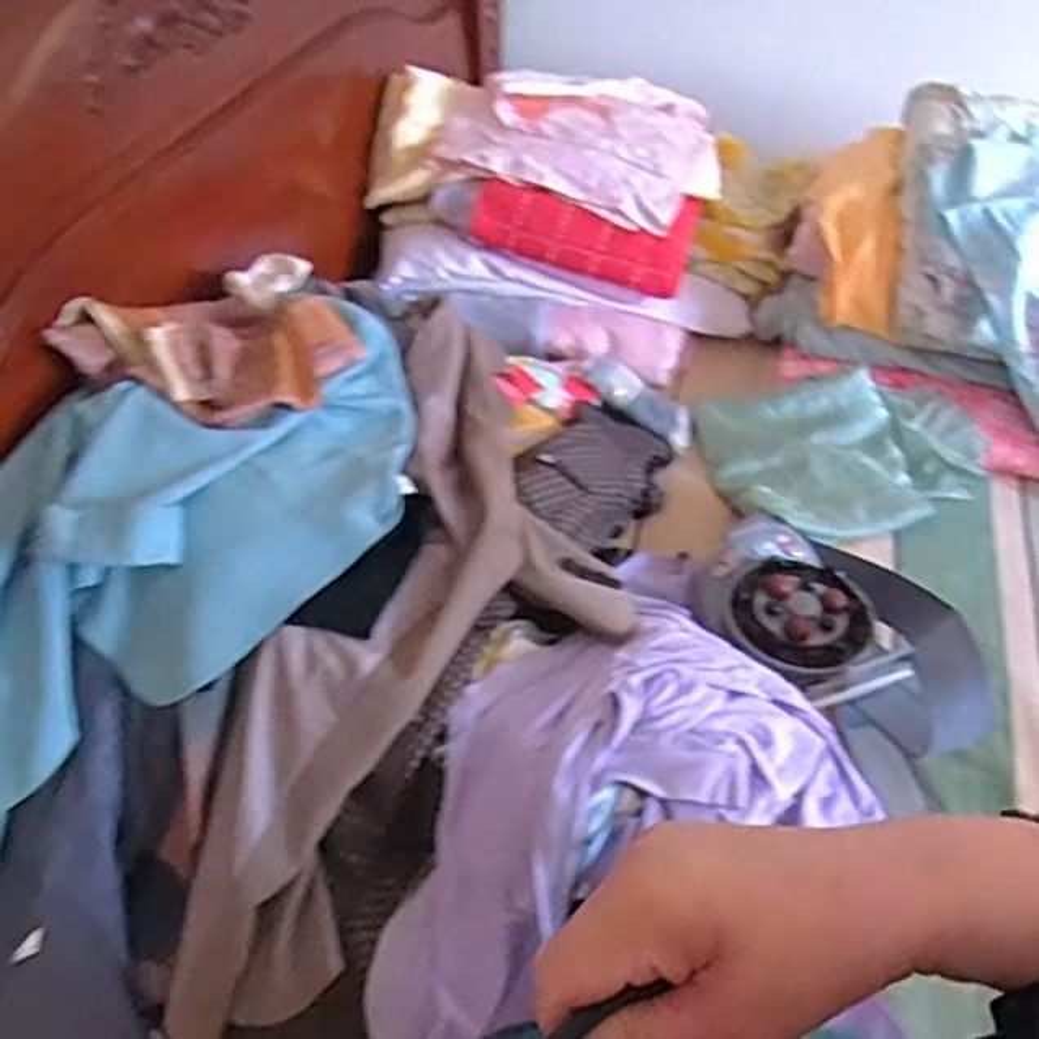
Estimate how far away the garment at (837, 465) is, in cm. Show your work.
Opposite edges: (714, 486), (976, 428)
True span: about 37.1 cm
Span in pixels = sqrt((976 - 714)^2 + (486 - 428)^2) = 268 px
Focal length: about 930 px
Distance from the camera = focal length * true span / span in pixels = 930 * 37.1 / 268 = 128.7 cm
